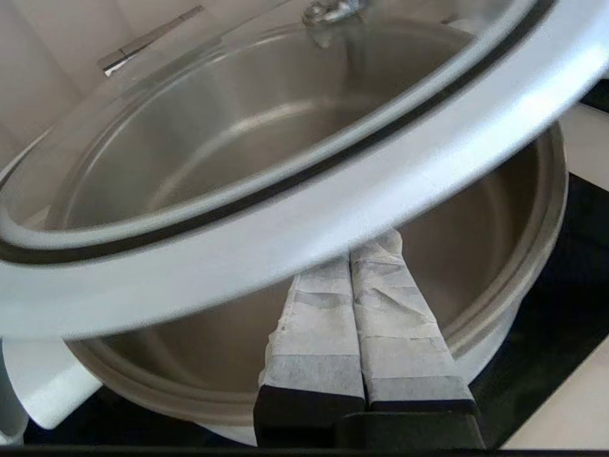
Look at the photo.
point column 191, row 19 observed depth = 39.0 cm
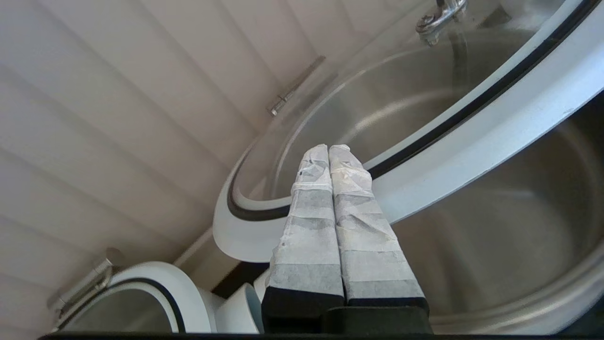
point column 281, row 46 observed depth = 44.9 cm
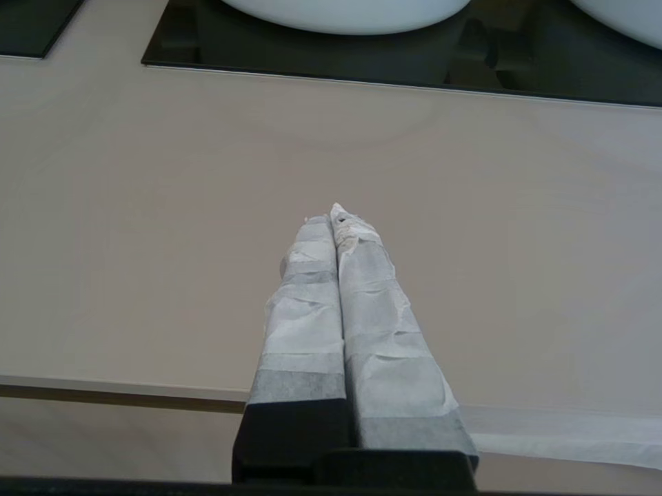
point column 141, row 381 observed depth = 22.1 cm
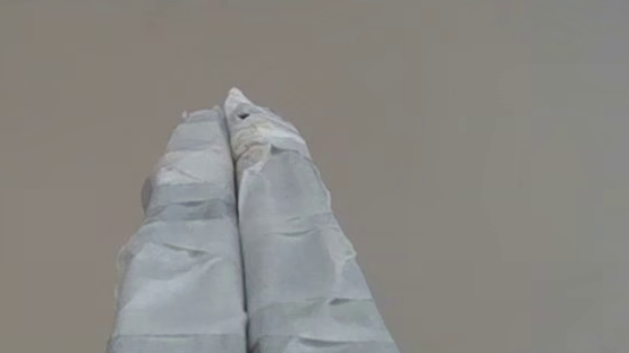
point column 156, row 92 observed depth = 28.7 cm
